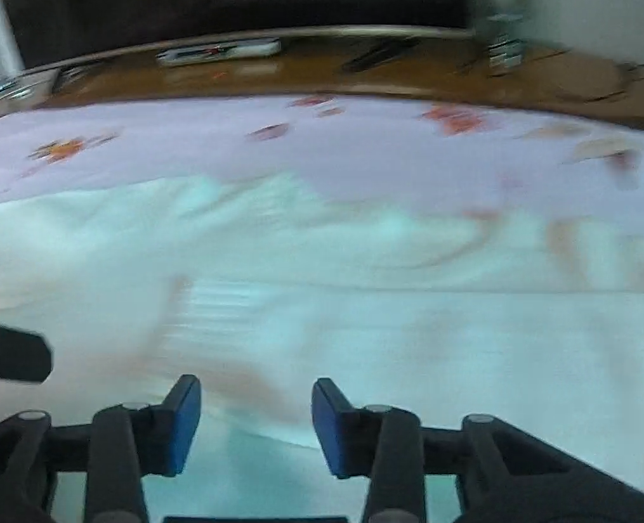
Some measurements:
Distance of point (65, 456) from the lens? 3.0 inches.
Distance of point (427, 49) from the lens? 33.2 inches.
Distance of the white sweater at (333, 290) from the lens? 9.4 inches.
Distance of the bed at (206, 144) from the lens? 15.7 inches.
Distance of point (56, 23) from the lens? 37.6 inches.
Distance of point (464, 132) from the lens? 14.9 inches.
